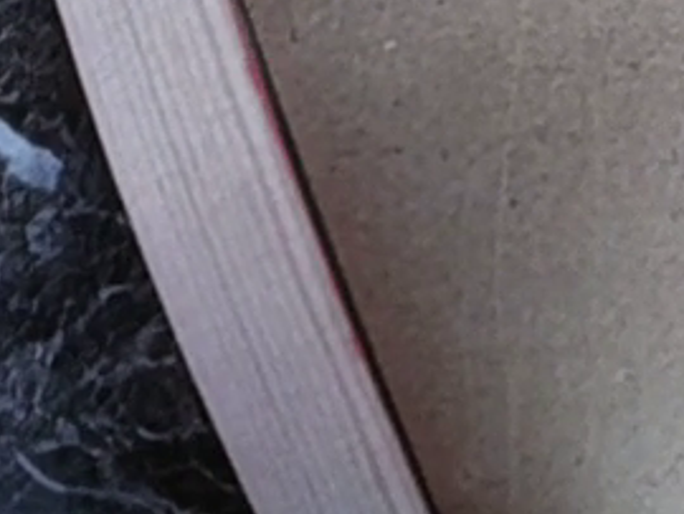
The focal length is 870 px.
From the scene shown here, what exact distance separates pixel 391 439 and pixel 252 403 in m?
0.014

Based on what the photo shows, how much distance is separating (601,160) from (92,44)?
0.056m

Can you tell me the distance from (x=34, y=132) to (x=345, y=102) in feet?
0.118

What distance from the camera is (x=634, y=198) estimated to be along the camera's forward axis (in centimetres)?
9.5

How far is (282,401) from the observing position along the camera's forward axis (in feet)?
0.281

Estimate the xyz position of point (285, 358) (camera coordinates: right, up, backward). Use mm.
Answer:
(-6, -10, -85)

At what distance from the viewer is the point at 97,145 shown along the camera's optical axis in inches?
3.74

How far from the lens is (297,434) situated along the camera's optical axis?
0.086 m

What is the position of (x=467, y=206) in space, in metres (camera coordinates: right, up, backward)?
(0.014, 0.006, -0.095)

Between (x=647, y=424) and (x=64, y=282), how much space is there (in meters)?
0.070

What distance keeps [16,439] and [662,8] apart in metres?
0.092

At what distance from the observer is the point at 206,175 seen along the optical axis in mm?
84

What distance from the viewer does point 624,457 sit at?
0.322 ft

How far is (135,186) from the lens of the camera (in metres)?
0.085

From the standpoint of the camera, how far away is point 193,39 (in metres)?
0.083

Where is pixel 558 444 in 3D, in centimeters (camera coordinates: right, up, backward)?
(2.5, -2.2, -9.8)

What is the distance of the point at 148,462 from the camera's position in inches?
3.94

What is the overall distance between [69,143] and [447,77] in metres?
0.043
